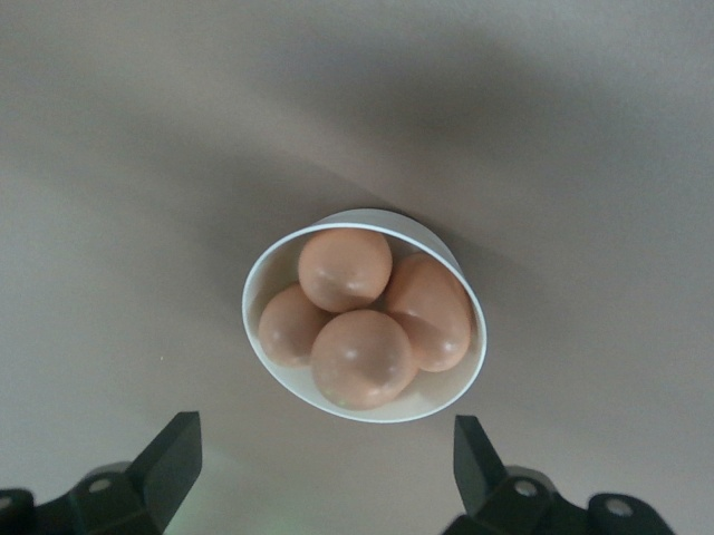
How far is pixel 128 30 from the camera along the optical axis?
20.2 cm

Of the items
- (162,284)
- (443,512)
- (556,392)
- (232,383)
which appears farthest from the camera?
(443,512)

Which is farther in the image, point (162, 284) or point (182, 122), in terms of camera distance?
point (162, 284)

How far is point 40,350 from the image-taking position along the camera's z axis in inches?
13.56

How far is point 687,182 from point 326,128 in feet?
0.537

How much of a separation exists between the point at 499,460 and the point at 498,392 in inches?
6.31

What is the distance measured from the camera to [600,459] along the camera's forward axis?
0.924 feet

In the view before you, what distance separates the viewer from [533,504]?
9.9 cm

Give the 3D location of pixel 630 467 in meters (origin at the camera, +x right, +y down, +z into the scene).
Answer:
(0.177, 0.130, 0.279)

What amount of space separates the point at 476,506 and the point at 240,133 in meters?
0.191

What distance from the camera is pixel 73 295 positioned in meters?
0.304

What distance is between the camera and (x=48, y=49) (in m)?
0.215

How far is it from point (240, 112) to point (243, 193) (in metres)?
0.043

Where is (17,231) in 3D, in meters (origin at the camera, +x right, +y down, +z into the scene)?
(-0.227, -0.025, 0.283)

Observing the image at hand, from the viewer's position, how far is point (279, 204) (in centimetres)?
23.3

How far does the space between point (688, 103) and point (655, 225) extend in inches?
2.13

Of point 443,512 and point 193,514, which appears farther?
point 193,514

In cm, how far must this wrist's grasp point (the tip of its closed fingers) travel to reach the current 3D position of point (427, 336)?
6.1

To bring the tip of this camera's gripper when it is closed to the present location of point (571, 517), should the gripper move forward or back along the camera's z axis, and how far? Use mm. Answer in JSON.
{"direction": "back", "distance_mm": 63}

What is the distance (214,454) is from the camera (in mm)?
369

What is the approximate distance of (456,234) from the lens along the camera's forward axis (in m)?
0.221

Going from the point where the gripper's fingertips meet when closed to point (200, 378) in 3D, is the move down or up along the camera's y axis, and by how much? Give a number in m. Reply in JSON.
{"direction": "down", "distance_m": 0.022}

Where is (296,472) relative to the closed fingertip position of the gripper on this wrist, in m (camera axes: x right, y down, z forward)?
(-0.042, 0.110, 0.195)

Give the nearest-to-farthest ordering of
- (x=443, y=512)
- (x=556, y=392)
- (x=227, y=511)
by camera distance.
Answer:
(x=556, y=392) < (x=443, y=512) < (x=227, y=511)

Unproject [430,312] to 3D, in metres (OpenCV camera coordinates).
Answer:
(0.032, 0.020, 0.195)

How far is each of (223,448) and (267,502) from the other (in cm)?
7.5
